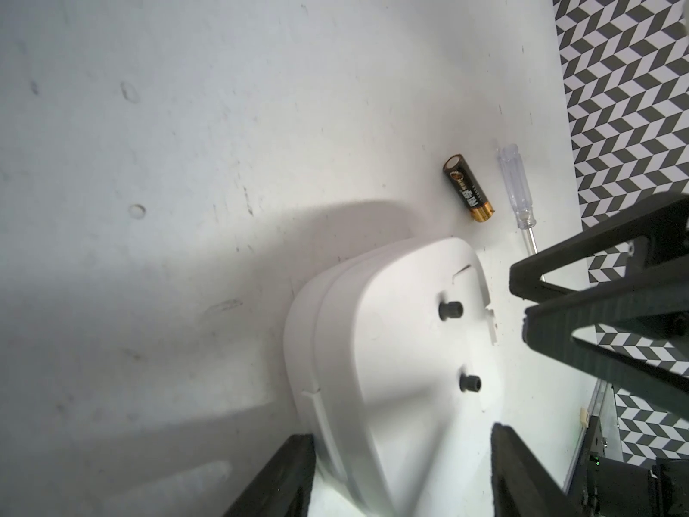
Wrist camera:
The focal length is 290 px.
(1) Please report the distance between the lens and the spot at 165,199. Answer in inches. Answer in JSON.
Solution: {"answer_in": 3.4}
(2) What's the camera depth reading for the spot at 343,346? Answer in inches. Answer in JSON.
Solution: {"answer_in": 3.3}
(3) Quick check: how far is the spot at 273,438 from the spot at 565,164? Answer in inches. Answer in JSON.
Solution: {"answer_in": 23.7}
